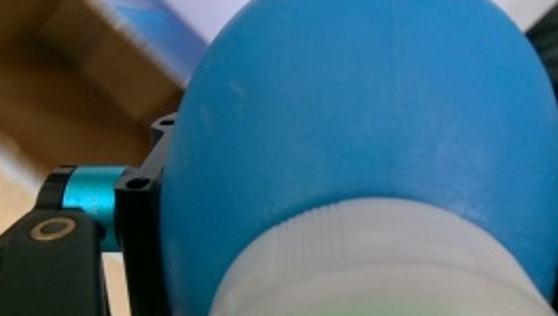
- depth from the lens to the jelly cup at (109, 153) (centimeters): not in view
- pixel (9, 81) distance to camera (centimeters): 29.8
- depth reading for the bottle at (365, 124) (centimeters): 7.8
